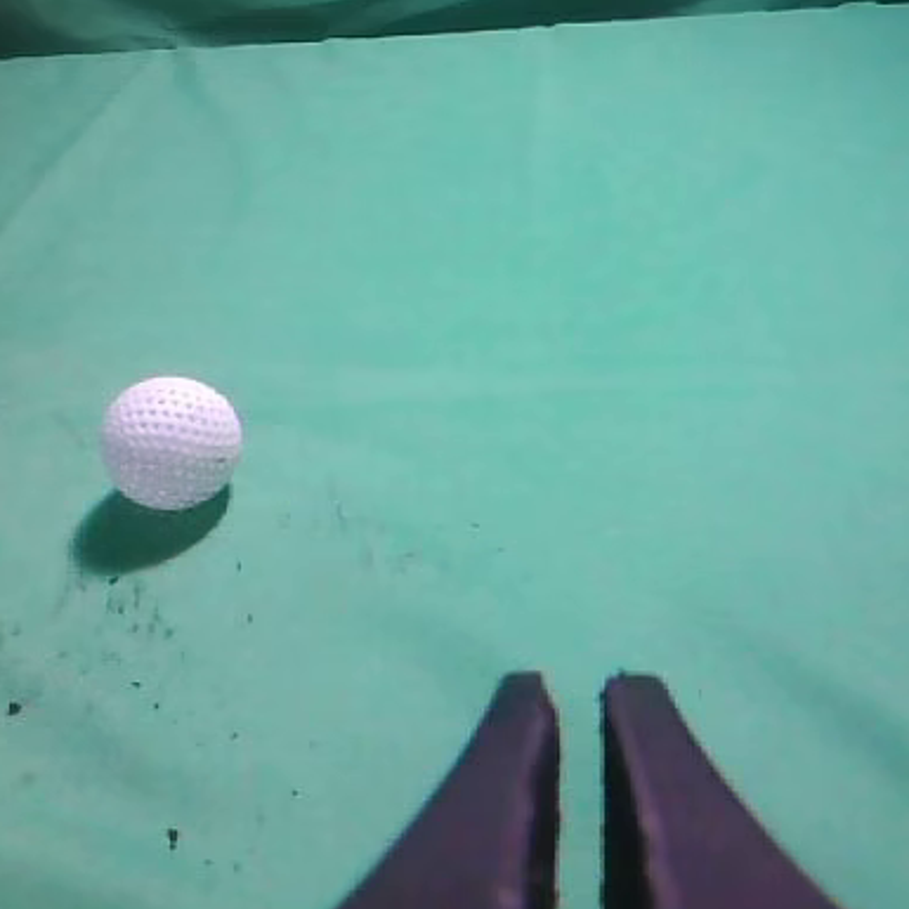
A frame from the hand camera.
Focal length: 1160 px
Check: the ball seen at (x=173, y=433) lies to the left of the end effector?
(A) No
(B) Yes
(B) Yes
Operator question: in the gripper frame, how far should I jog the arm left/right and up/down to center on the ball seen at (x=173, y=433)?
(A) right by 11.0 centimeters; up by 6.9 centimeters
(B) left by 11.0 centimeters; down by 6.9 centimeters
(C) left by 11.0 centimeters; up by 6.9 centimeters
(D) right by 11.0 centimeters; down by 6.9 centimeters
(B) left by 11.0 centimeters; down by 6.9 centimeters
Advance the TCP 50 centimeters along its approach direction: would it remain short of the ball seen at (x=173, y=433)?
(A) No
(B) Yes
(A) No
